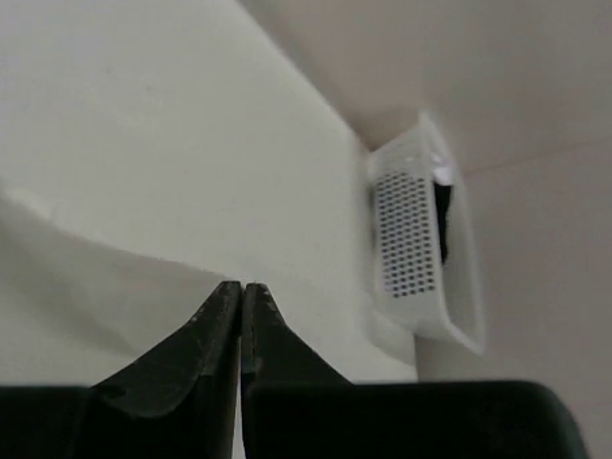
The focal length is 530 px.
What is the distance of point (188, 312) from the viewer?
421 millimetres

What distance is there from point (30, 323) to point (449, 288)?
2.550 ft

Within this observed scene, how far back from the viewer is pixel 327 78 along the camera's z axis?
76.5 centimetres

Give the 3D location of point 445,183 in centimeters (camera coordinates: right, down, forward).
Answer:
(24.1, -7.9, 93.8)

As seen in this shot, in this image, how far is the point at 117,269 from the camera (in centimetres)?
36.4

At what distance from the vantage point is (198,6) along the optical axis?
52.5 cm

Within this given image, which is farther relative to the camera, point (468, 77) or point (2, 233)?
point (468, 77)

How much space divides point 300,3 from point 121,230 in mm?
406

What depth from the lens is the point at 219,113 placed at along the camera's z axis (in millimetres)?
521

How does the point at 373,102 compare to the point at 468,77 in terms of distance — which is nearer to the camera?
the point at 468,77

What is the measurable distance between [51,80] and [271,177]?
10.94 inches

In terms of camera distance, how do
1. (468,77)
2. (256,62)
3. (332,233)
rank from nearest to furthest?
(256,62), (332,233), (468,77)

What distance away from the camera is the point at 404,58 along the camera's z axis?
0.735 m

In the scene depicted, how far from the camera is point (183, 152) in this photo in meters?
0.457

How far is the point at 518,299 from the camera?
901mm

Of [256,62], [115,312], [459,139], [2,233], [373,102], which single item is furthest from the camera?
[459,139]

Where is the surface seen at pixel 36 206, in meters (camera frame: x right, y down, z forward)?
(-0.170, -0.015, 0.317)

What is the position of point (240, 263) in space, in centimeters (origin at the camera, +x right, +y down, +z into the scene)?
(-6.4, 3.2, 50.0)

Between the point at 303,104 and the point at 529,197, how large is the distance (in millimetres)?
481

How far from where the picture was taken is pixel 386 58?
735mm

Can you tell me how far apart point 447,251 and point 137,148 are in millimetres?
687

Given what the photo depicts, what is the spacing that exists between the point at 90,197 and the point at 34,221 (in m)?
0.050

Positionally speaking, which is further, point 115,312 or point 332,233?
point 332,233
